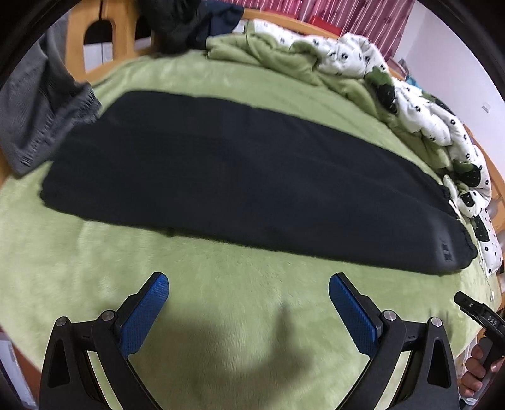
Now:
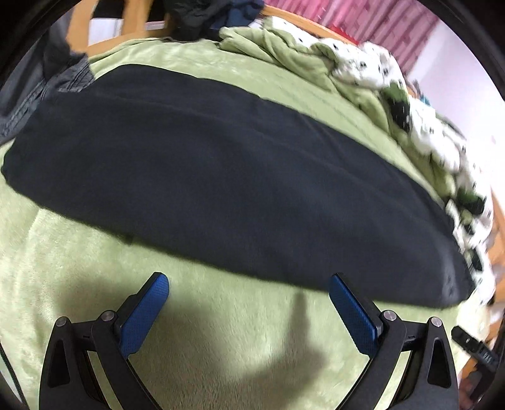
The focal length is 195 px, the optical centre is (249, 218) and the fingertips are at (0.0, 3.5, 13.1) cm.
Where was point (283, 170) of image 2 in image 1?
[275, 170]
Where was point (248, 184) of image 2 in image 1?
[249, 184]
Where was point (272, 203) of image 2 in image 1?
[270, 196]
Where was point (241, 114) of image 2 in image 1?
[237, 126]
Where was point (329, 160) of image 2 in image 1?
[317, 155]
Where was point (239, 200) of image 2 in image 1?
[244, 197]
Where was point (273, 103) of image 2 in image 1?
[264, 111]
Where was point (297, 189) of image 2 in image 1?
[287, 183]
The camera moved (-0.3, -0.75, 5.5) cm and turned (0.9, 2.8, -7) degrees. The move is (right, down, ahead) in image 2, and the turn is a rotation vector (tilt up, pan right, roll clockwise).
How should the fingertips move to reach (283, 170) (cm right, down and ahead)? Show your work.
Match in image 1: (275, 170)
Lens distortion: small
With the camera's turn undone = (275, 170) rotated by (-0.9, -2.8, 7) degrees = (271, 176)
Disparity in x = 271 - 283 = -12 px
Pixels from centre = 271 - 249 = 22 px
Depth = (focal length * move right - pixels from centre * move ahead) / disparity = (195 * (-0.3) - 22 * 5.5) / (-12) = (-58.5 - 121) / (-12) = -179.5 / (-12) = 15.0 cm
Right of the camera = (x - centre x) * depth / focal length = (283 - 249) * 15.0 / 195 = 2.6 cm
Down from the camera = (y - centre y) * depth / focal length = (170 - 218) * 15.0 / 195 = -3.7 cm
Offset = (right, down, depth) - fingertips = (2.6, -3.7, 15.0) - (0.0, 3.5, 13.1) = (2.6, -7.2, 1.9) cm
Between the fingers? no
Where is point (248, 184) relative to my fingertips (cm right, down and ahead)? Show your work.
Match in image 1: (249, 184)
Lens distortion: small
With the camera's turn undone = (249, 184) rotated by (-0.9, -2.8, 7) degrees = (243, 187)
Disparity in x = 243 - 248 = -5 px, too small to triangulate
Estimated depth ~ 14.3 cm
Right of the camera = (x - centre x) * depth / focal length = (248 - 249) * 14.3 / 195 = -0.1 cm
Down from the camera = (y - centre y) * depth / focal length = (184 - 218) * 14.3 / 195 = -2.5 cm
Offset = (right, down, depth) - fingertips = (-0.1, -2.5, 14.3) - (0.0, 3.5, 13.1) = (-0.1, -6.0, 1.2) cm
Between the fingers? no
